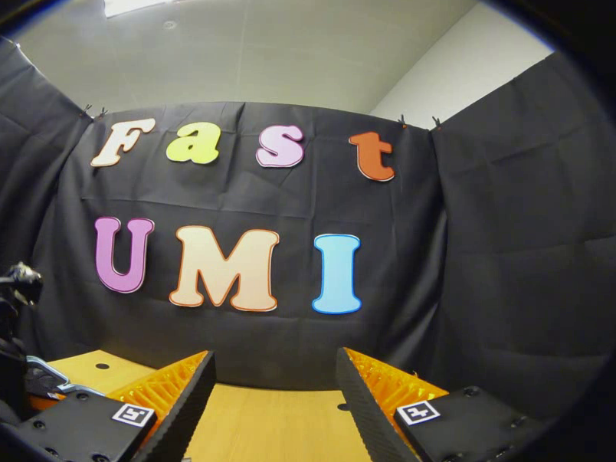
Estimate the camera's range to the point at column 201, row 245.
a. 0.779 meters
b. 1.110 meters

a.

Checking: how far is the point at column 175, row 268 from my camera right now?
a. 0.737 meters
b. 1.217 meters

a.

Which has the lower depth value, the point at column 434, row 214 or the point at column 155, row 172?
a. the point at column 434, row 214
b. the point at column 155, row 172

b.

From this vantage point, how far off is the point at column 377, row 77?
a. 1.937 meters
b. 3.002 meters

a.

